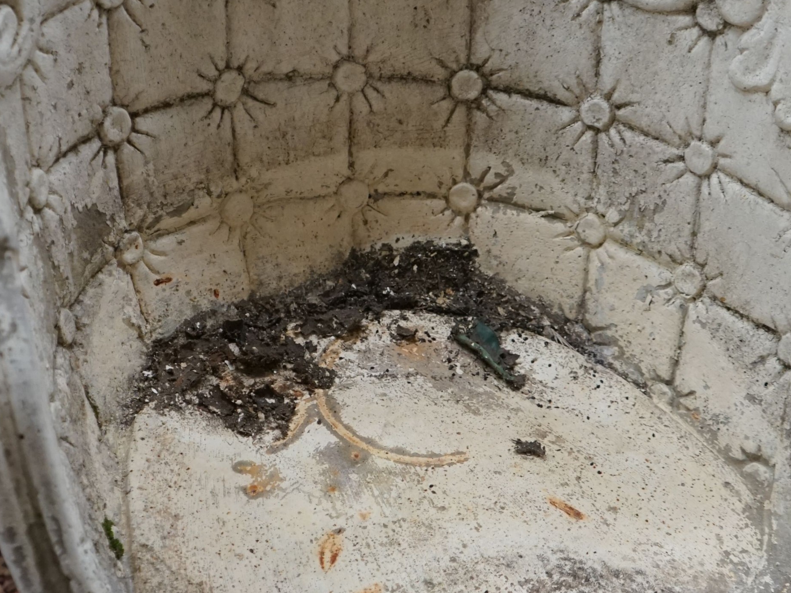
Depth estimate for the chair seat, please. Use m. About 0.952 m
